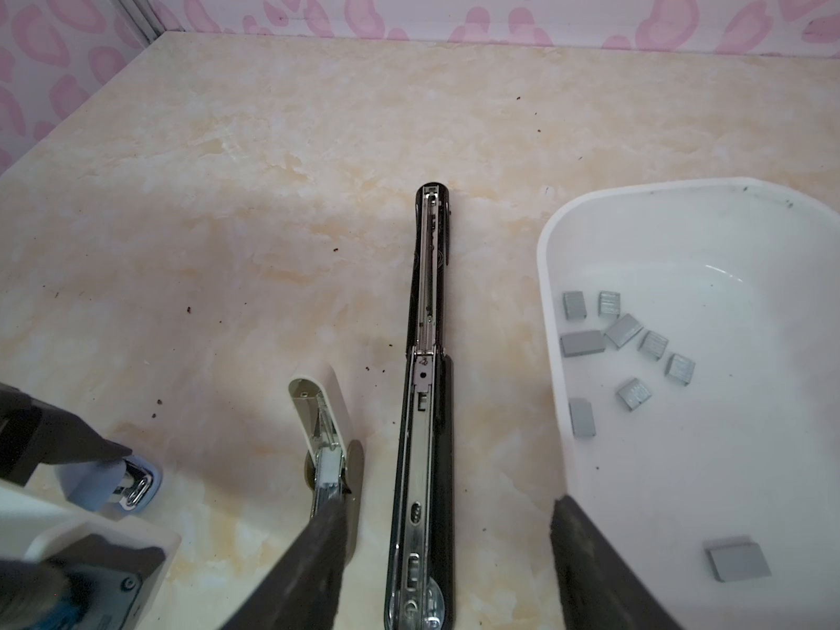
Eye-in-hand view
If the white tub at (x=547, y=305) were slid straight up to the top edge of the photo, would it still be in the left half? No
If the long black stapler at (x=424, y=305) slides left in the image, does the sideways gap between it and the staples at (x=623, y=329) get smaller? No
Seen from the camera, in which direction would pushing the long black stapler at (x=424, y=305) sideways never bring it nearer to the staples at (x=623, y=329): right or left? Left
